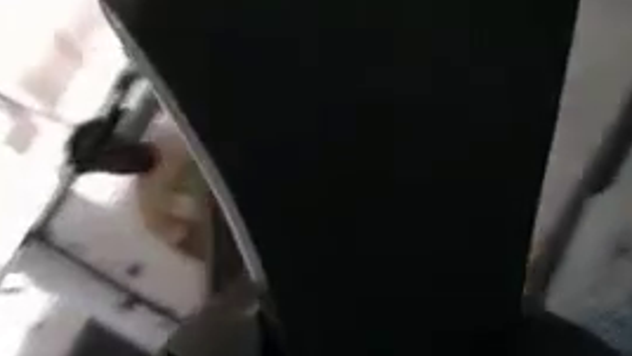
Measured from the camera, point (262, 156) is 7.6 cm away.
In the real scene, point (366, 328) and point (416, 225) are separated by 1.2 cm, point to point.
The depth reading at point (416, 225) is 7.7 cm.
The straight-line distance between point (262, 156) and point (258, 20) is 1.3 cm.
